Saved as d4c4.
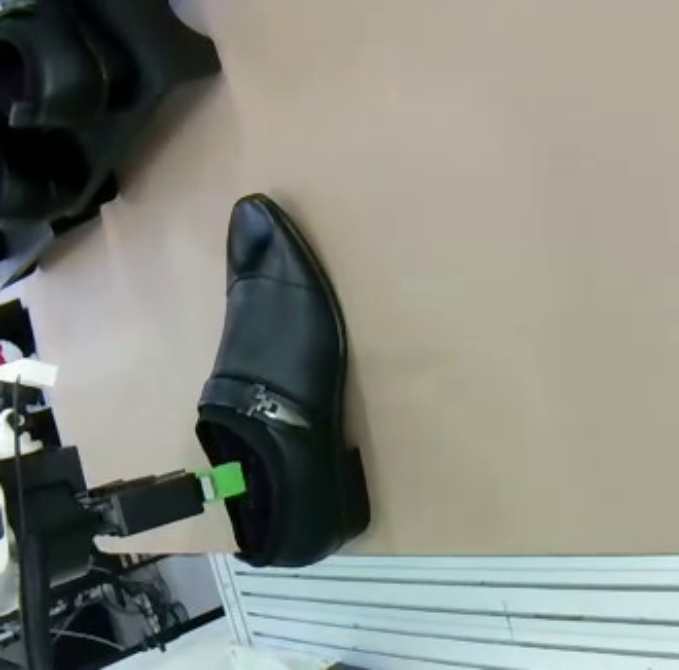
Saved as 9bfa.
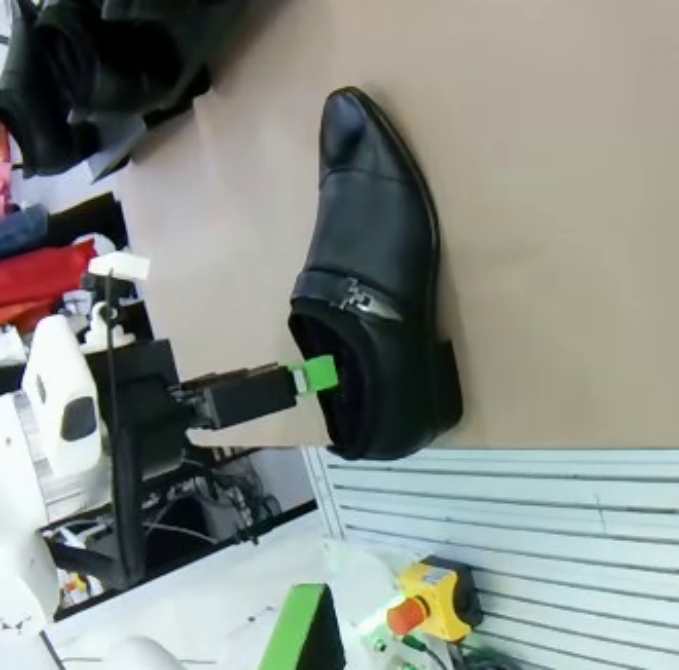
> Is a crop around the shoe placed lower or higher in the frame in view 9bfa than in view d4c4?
higher
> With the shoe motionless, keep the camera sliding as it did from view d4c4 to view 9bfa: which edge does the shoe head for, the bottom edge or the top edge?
the top edge
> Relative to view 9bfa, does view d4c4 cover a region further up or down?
up
